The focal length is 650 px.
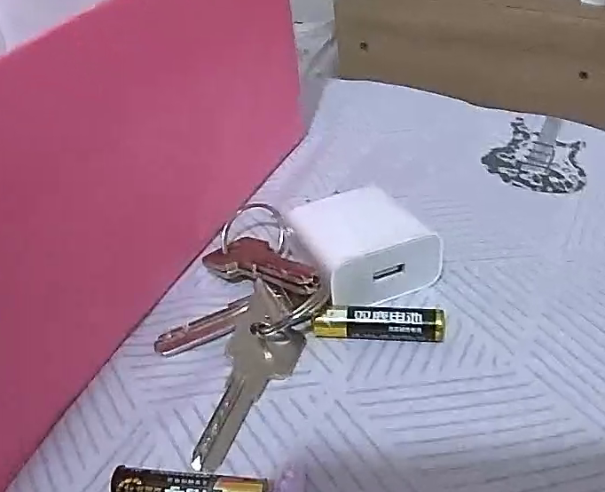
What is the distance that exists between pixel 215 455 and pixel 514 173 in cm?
19.4

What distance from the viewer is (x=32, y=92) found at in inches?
6.45

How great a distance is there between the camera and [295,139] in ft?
1.067

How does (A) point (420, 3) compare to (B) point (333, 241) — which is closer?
(B) point (333, 241)

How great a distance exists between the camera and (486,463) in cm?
16.6

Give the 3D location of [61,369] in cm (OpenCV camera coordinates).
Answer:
(-7.4, 3.6, 19.2)

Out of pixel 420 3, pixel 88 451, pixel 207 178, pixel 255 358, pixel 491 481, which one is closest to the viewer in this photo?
pixel 491 481

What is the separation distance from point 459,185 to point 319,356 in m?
0.121

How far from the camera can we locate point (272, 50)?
288mm

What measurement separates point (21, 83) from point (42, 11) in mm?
230

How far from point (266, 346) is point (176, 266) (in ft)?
0.182

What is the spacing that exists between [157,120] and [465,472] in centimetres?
14.8

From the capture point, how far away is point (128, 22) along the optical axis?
194 mm

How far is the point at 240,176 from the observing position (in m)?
0.280

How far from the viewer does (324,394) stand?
0.193 metres

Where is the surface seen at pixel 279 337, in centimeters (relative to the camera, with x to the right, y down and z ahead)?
(-0.7, 3.0, 21.4)

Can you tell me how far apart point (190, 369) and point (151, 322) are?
1.19 inches

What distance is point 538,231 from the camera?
25.5cm

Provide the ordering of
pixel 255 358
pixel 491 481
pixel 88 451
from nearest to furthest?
pixel 491 481
pixel 88 451
pixel 255 358

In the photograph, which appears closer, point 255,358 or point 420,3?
point 255,358

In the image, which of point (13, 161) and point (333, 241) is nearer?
point (13, 161)

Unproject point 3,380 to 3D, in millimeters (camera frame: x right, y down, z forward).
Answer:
(-83, 35, 168)

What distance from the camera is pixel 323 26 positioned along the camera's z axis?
1249 mm
